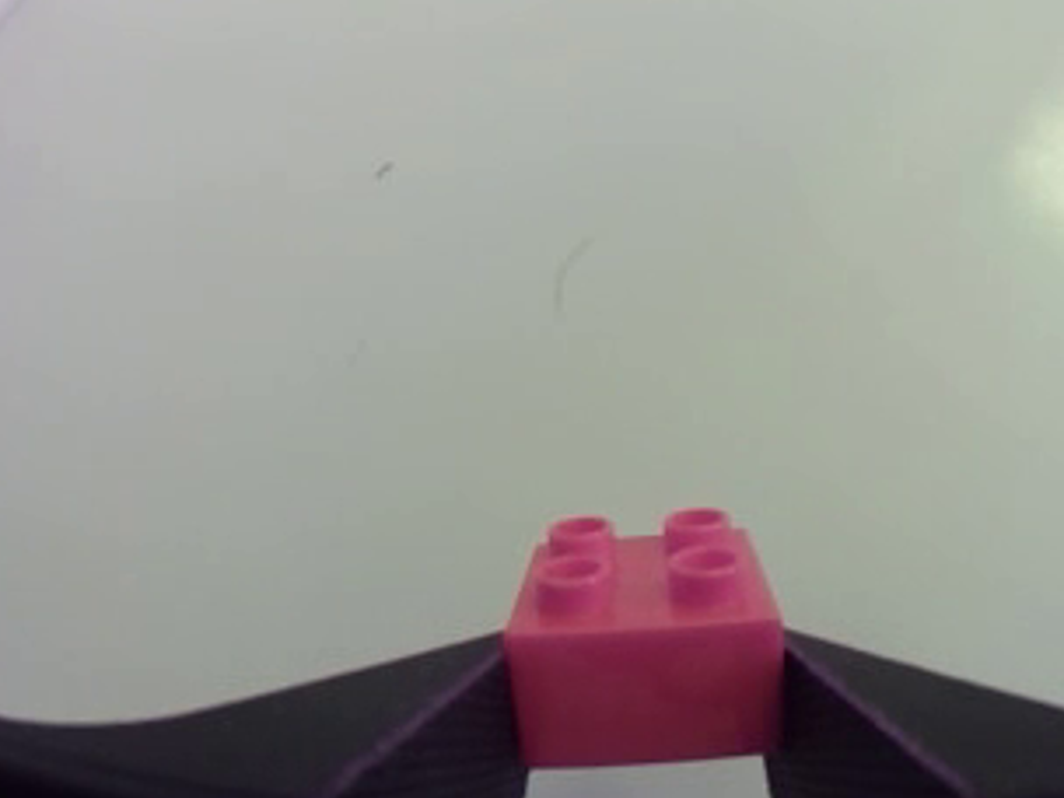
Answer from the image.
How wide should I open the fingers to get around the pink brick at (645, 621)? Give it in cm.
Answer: 3.3 cm
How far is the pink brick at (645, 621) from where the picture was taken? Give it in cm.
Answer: 9.3 cm
